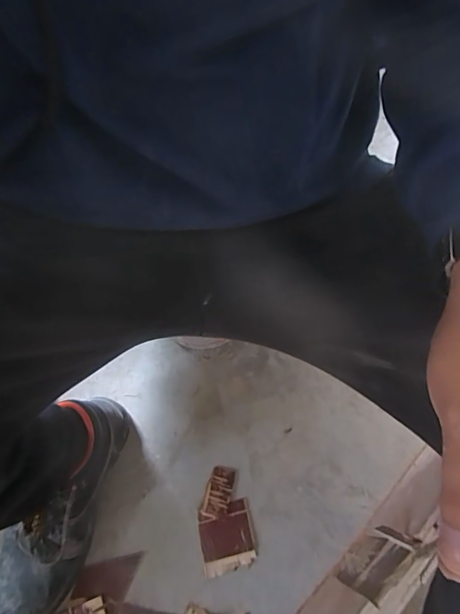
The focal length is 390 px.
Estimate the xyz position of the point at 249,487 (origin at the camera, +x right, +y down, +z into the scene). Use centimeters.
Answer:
(2.8, 26.1, 57.3)

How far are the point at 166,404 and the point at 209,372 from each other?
3.32 inches

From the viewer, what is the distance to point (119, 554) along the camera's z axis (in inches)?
21.21

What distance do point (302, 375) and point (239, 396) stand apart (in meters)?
0.110

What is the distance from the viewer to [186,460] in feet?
1.940

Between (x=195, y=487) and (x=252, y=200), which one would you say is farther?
(x=195, y=487)

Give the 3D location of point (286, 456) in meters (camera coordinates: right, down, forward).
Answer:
(0.084, 0.225, 0.594)

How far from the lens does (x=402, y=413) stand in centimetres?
33.5

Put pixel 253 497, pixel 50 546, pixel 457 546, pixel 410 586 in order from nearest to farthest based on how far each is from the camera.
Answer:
pixel 457 546 < pixel 410 586 < pixel 50 546 < pixel 253 497

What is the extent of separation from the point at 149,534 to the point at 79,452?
0.175m

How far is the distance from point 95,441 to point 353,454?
37.3 centimetres

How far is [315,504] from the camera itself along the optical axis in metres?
0.565

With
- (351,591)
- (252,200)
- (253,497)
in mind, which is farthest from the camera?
(253,497)

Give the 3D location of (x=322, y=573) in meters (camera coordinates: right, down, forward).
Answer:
(0.124, 0.356, 0.528)

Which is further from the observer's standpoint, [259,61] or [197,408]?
[197,408]

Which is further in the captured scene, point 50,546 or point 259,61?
point 50,546

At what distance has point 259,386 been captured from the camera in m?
0.641

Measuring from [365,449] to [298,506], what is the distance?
13.2 cm

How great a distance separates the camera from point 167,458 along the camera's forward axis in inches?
23.38

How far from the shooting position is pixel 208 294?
28.0 cm

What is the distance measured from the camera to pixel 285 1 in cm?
20.4

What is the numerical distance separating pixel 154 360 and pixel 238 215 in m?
0.450

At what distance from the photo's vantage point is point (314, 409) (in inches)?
24.57
